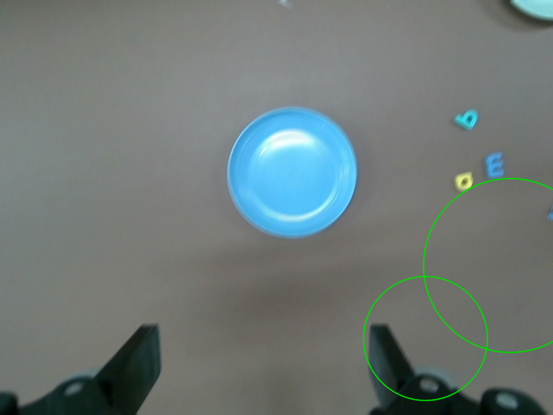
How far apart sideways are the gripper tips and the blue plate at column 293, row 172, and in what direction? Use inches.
Right by 0.7 inches
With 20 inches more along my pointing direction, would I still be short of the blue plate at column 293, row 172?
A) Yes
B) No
B)
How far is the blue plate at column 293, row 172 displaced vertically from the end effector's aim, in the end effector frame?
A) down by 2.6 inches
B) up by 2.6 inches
B)
